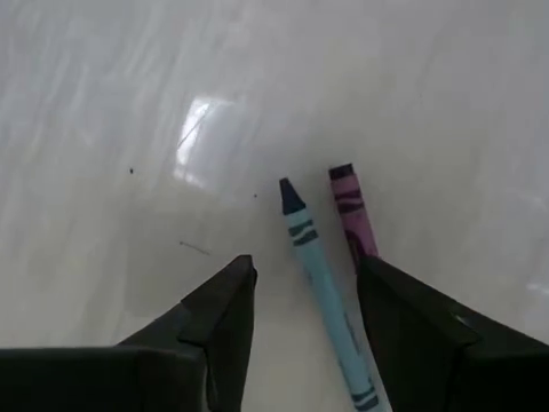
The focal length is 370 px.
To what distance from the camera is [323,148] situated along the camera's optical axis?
118mm

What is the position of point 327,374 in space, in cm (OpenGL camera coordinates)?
(1.8, -5.7, -12.4)

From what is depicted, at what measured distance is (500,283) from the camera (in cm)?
12.0

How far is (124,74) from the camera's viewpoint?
11.3 cm

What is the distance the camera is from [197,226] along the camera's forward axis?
0.385 feet

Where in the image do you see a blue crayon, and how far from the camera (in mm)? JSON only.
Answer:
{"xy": [325, 287], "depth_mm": 117}

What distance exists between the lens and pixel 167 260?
4.62 inches

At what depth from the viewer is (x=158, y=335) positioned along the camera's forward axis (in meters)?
0.062

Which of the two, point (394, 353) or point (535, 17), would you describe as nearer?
point (394, 353)

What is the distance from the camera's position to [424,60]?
11.5cm

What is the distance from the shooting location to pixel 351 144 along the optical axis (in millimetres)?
118

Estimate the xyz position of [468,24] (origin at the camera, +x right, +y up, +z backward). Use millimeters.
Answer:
(61, 57, -115)

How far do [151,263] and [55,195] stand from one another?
0.118 feet

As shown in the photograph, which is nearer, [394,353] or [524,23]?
[394,353]

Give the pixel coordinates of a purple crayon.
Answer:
[355,218]

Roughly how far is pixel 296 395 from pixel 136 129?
0.332ft

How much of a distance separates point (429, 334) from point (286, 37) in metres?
0.093

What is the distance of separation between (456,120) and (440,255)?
0.043 metres
